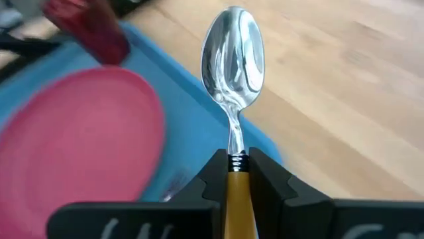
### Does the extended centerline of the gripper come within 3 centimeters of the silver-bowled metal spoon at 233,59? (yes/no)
No.

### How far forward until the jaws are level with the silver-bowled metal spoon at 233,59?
2.3 centimeters.

